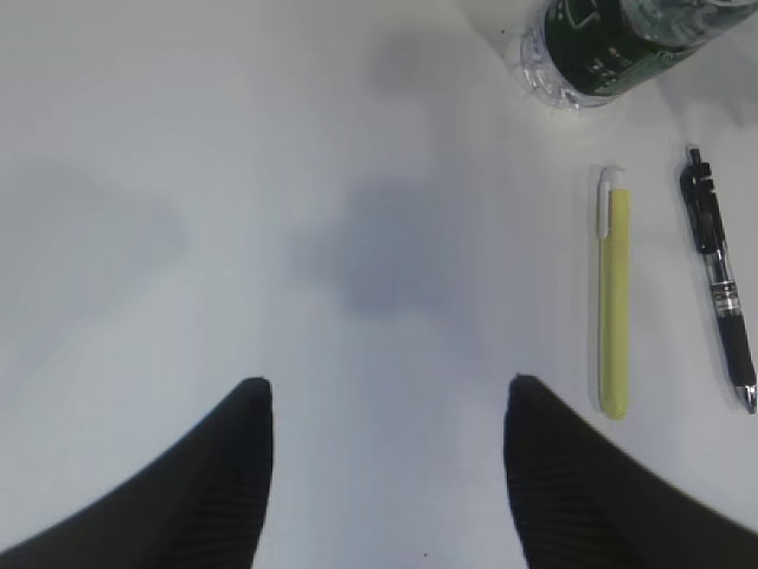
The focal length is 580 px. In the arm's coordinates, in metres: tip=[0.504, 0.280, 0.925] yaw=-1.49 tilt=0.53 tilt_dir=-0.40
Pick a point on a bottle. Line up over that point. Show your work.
Bottle: pixel (588, 50)
Going straight down, the gripper lands at: (297, 364)
Offset right in the picture ≈ 0.120 m
Offset up in the picture ≈ 0.142 m
Picture right, in the arm's axes = (cos(yaw), sin(yaw)) = (cos(-1.49), sin(-1.49)) = (0.081, -0.997)
Picture up, in the arm's axes = (-sin(yaw), cos(yaw)) = (0.997, 0.081)
Move = offset right * picture right + offset up * picture up = 0.120 * (0.081, -0.997) + 0.142 * (0.997, 0.081) = (0.151, -0.108) m
New position = tip + move = (0.504, 0.280) + (0.151, -0.108) = (0.655, 0.172) m
Length of the move = sqrt(0.151^2 + (-0.108)^2) = 0.186 m
Lined up before the move (within 0.02 m)? 0.186 >= 0.02, so no
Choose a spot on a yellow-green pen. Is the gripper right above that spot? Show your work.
Yellow-green pen: pixel (614, 198)
Going straight down, the gripper lands at: (297, 364)
Offset right in the picture ≈ 0.161 m
Offset up in the picture ≈ 0.085 m
Picture right, in the arm's axes = (cos(yaw), sin(yaw)) = (cos(-1.49), sin(-1.49)) = (0.081, -0.997)
Picture up, in the arm's axes = (-sin(yaw), cos(yaw)) = (0.997, 0.081)
Move = offset right * picture right + offset up * picture up = 0.161 * (0.081, -0.997) + 0.085 * (0.997, 0.081) = (0.098, -0.154) m
New position = tip + move = (0.504, 0.280) + (0.098, -0.154) = (0.602, 0.126) m
Length of the move = sqrt(0.098^2 + (-0.154)^2) = 0.183 m
Lined up (within 0.02 m)? 0.183 >= 0.02, so no
